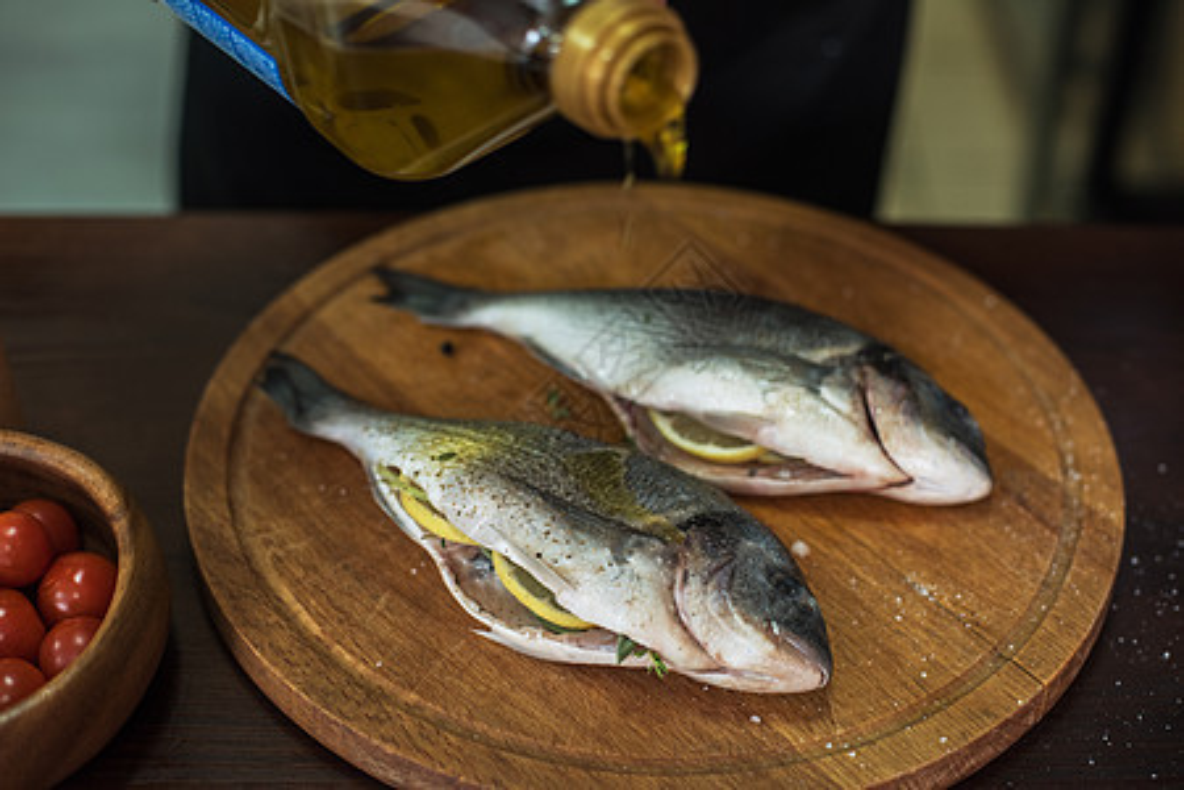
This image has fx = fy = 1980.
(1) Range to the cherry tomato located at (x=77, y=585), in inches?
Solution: Around 28.4 inches
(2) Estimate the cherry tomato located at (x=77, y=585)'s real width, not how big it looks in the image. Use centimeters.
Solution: Around 3.2 centimeters
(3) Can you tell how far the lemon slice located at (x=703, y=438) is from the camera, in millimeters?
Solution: Around 820 millimeters
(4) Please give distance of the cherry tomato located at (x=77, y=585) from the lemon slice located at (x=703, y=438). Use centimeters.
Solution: Around 25.9 centimeters
